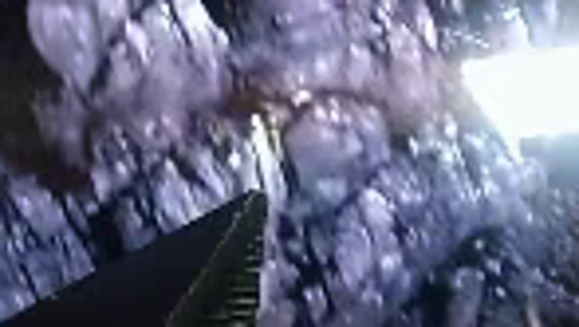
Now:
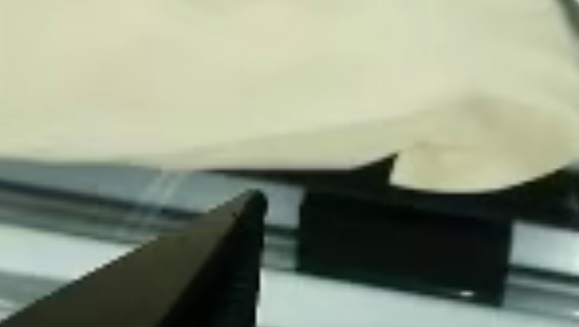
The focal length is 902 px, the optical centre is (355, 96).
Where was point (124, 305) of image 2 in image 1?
on the gripper
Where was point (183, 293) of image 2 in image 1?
on the gripper
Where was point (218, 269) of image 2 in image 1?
on the gripper
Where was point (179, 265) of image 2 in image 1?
on the gripper
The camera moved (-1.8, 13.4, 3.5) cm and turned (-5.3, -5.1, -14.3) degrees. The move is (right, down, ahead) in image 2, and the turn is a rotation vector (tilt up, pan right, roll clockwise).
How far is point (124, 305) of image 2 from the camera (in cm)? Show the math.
Same point in image 1: it moves with the camera, so can't triangulate
Depth by eye ≈ 12.1 cm
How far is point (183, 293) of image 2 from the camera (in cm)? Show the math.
Same point in image 1: it moves with the camera, so can't triangulate
Depth by eye ≈ 12.7 cm
